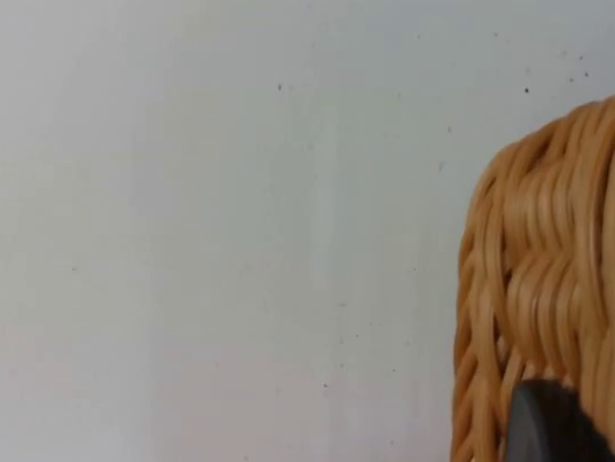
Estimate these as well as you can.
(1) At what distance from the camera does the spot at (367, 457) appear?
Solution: 20.5 cm
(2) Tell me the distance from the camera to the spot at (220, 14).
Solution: 18.6 cm
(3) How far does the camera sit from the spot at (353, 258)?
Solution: 20.0 cm
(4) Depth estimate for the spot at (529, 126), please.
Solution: 21.6 cm
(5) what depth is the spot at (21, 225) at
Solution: 17.3 cm
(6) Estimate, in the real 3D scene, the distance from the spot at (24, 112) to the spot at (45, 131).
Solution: 0.6 cm
